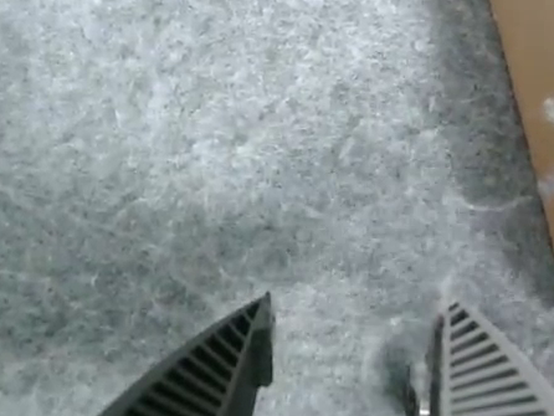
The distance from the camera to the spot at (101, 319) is 163 mm.
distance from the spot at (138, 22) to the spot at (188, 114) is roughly 37 mm
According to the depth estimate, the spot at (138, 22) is 190 mm from the camera.
